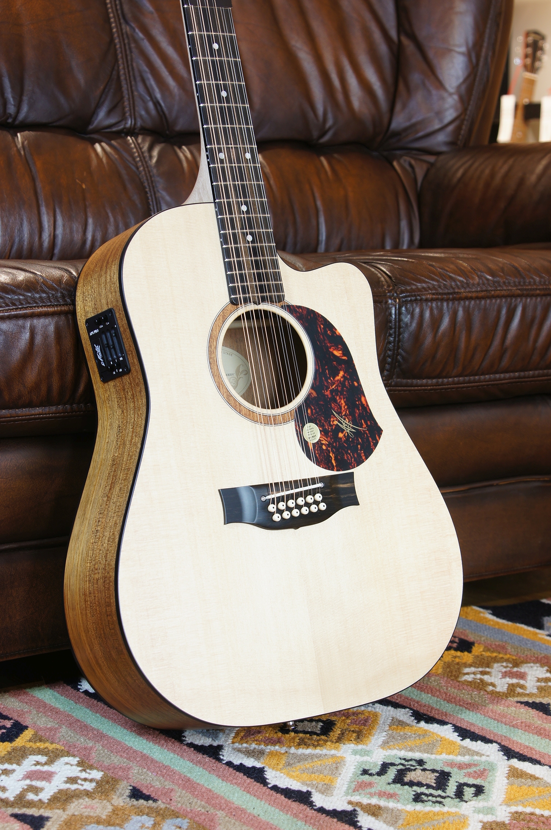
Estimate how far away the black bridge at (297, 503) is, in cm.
167.2
